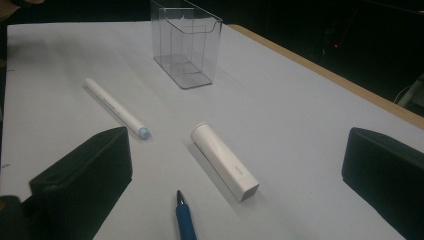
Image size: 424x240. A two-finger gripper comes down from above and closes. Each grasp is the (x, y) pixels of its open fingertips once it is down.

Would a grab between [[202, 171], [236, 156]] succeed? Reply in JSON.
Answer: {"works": true}

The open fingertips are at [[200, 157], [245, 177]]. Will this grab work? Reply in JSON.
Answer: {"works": false, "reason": "too_narrow"}

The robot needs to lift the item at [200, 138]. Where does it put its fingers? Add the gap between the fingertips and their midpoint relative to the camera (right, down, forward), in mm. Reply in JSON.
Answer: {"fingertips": [[184, 167], [244, 151]], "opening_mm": 68, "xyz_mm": [5, 41, 226]}

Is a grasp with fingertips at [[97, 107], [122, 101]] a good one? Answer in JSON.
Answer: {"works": true}

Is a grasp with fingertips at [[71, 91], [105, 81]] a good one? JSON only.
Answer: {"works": false, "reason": "off_balance"}

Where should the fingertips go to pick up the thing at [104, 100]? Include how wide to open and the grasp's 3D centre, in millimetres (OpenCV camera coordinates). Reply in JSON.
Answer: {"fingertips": [[100, 112], [125, 102]], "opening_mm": 33, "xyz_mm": [-126, -16, 275]}

